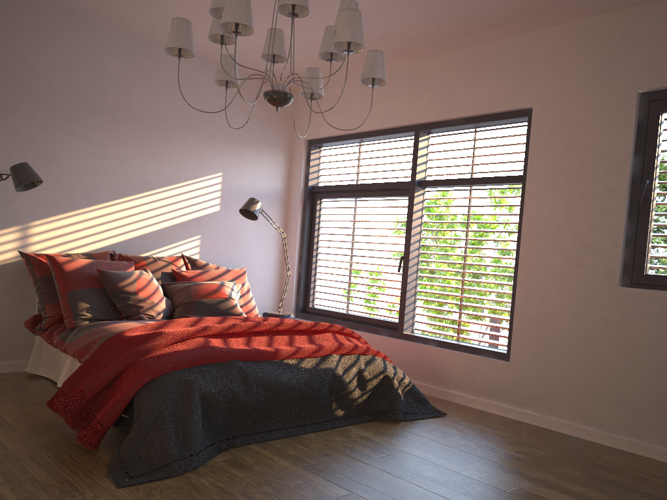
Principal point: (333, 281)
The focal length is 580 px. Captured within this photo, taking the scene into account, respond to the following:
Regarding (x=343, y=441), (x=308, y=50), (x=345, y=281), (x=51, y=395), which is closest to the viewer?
(x=343, y=441)

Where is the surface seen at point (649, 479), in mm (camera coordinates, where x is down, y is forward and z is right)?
(1118, 3259, 1787)

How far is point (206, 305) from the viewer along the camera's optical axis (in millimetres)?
4594

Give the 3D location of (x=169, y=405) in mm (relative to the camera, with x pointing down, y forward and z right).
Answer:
(638, 2975, -845)

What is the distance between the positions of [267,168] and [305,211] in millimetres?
611

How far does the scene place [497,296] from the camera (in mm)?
4675

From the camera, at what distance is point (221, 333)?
3567mm

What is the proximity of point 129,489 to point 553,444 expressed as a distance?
264 centimetres

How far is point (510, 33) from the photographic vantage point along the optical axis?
4.39 m

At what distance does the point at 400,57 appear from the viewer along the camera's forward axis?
5092 millimetres

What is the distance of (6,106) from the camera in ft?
14.5

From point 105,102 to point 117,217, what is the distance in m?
0.98

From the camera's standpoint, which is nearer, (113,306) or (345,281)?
(113,306)

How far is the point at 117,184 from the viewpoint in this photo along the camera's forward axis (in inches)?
199

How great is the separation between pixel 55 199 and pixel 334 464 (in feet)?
10.7

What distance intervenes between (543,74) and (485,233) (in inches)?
50.2

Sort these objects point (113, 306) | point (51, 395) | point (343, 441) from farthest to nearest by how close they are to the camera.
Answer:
point (113, 306), point (51, 395), point (343, 441)

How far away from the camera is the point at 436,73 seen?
4963mm

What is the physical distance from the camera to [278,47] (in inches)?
138

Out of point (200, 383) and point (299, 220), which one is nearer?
point (200, 383)

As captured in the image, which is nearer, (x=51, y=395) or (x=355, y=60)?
(x=51, y=395)

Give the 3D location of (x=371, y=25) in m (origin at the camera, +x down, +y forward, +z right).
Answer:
(-1.97, 4.44, 0.29)

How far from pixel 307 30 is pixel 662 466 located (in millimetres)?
4006
